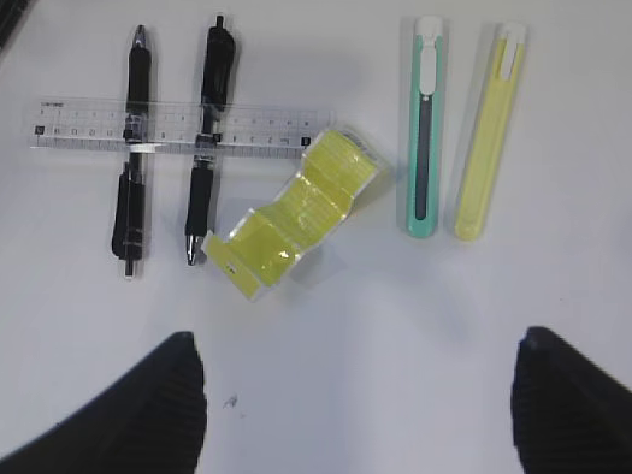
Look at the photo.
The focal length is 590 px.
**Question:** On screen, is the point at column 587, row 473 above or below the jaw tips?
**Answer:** below

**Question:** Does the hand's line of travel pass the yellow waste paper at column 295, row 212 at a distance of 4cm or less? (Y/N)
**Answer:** N

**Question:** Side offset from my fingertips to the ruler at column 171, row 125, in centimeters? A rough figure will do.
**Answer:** left by 10

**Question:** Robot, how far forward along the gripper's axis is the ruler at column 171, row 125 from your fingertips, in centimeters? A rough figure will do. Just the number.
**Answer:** 24

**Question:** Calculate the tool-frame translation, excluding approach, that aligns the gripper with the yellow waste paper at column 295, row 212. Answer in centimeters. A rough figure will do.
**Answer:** left by 3, down by 6

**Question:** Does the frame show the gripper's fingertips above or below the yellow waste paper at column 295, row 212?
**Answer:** below

